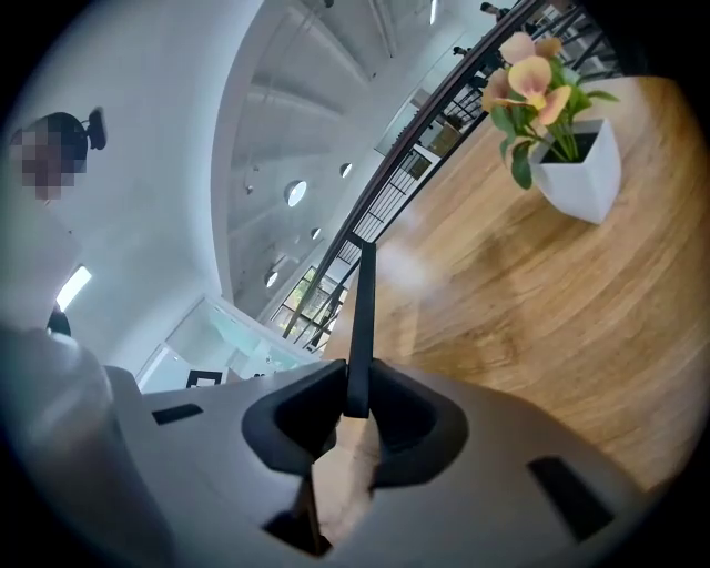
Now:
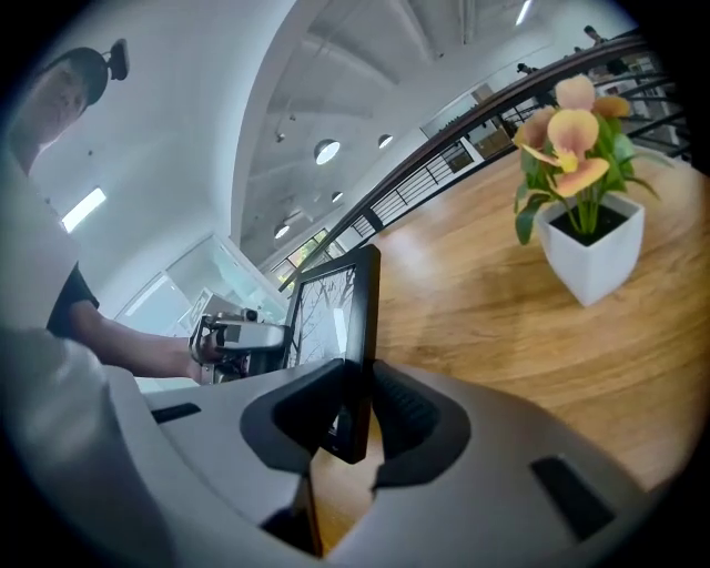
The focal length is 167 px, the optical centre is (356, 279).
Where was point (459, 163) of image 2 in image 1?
[419, 169]
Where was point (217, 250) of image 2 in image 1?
[213, 311]
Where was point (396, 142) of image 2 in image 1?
[356, 168]
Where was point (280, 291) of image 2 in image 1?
[284, 337]
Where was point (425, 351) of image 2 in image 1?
[474, 334]
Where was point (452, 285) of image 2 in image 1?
[468, 264]
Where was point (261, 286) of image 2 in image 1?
[264, 338]
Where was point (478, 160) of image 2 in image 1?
[435, 160]
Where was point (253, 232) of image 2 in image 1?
[244, 286]
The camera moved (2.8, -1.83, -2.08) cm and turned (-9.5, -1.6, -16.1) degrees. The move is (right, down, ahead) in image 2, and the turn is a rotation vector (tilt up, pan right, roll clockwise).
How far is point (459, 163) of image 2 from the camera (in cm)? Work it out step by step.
In image 1: (419, 169)
Lens distortion: too large to triangulate
Depth by eye ≈ 380.6 cm
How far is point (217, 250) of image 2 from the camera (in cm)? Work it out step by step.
In image 1: (213, 311)
Lens distortion: too large to triangulate
Depth by eye ≈ 223.3 cm
